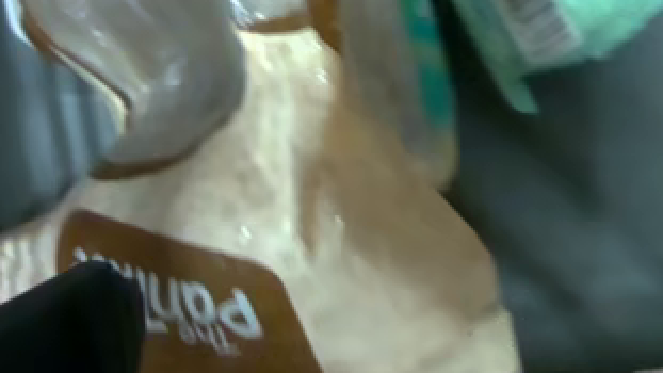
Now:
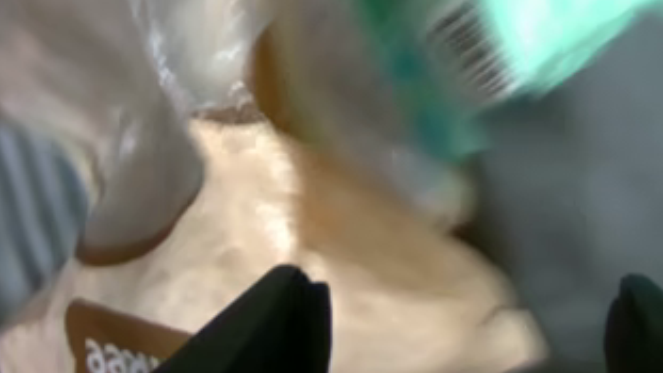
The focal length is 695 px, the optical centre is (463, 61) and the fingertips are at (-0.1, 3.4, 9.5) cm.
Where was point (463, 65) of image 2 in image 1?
[520, 23]
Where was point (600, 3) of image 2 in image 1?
out of view
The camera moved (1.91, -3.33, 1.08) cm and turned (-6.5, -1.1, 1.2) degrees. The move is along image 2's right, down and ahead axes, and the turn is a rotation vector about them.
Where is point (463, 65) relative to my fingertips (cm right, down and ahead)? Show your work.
Match in image 1: (520, 23)
Lens distortion: small
Without the rotation = (520, 23) rotated by (6.5, 1.1, -1.2) degrees = (533, -58)
Parallax in y = -58 − 65 = -123 px
Pixels from centre = -58 − 61 = -119 px
Depth = (focal length × move down − pixels from centre × move ahead) ÷ parallax = (695 × (-3.33) − (-119) × 1.08) ÷ (-123) = (-2314.35 − (-128.52)) ÷ (-123) = -2185.83 ÷ (-123) = 17.8 cm
Right of the camera = (x − centre x) × depth ÷ focal length = (463 − 463) × 17.8 ÷ 695 = 0.0 cm
Down from the camera = (y − centre y) × depth ÷ focal length = (65 − 61) × 17.8 ÷ 695 = 0.1 cm
From the fingertips = (right, down, depth) − fingertips = (0.0, 0.1, 17.8) − (-0.1, 3.4, 9.5) = (0.1, -3.3, 8.3) cm
Would the fingertips close on that exact spot? no
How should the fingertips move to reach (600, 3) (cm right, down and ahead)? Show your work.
Match in image 1: out of view, so can't triangulate
Depth ≈ 17.2 cm
Right of the camera = (x − centre x) × depth ÷ focal length = (600 − 463) × 17.2 ÷ 695 = 3.4 cm
Down from the camera = (y − centre y) × depth ÷ focal length = (3 − 61) × 17.2 ÷ 695 = -1.4 cm
From the fingertips = (right, down, depth) − fingertips = (3.4, -1.4, 17.2) − (-0.1, 3.4, 9.5) = (3.5, -4.8, 7.7) cm
Would the fingertips close on that exact spot? no
